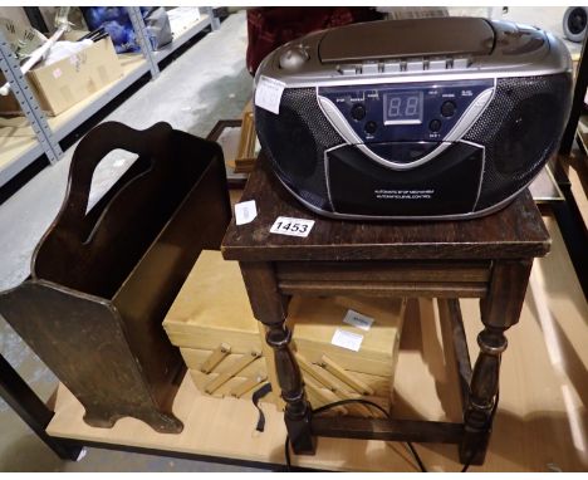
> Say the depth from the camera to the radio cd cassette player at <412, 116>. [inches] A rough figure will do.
30 in
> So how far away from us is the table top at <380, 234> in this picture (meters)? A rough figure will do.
0.83 m
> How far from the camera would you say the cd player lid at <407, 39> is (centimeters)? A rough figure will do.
81 cm
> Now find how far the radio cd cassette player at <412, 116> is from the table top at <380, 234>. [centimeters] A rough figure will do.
15 cm
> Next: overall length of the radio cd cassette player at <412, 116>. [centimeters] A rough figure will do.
36 cm
